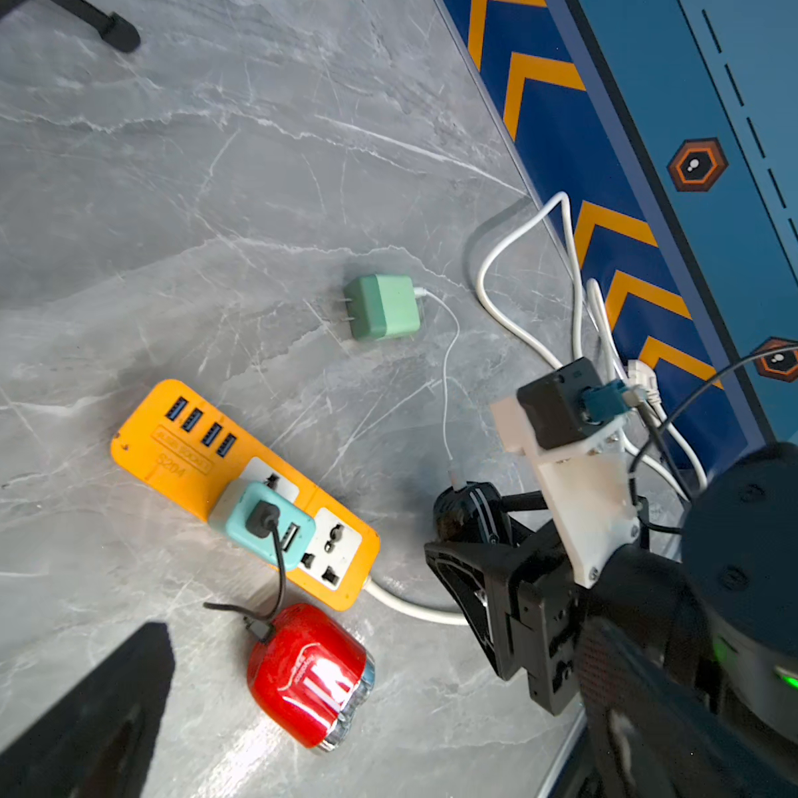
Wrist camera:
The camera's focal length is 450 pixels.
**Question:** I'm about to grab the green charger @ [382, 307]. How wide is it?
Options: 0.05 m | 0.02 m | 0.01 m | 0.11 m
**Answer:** 0.05 m

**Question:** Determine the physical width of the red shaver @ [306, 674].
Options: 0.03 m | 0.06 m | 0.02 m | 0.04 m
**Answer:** 0.06 m

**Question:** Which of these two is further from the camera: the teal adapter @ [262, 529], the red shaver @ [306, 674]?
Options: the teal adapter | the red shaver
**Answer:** the red shaver

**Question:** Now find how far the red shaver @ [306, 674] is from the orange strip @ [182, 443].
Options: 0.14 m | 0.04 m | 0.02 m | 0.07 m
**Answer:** 0.14 m

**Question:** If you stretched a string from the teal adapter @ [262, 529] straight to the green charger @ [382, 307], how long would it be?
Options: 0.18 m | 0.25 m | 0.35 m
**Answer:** 0.18 m

